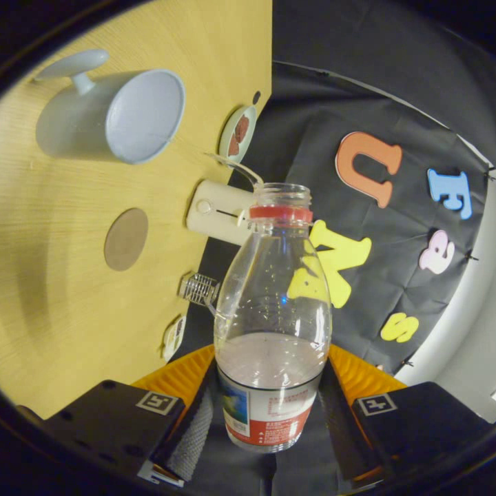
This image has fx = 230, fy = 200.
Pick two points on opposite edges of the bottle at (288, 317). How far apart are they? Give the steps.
Real size ≈ 5.7 cm
Opposite edges: (215, 317), (331, 317)
Size in the image = 331 − 215 = 116 px
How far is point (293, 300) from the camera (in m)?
0.097
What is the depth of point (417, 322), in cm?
103.7
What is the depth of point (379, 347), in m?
1.060
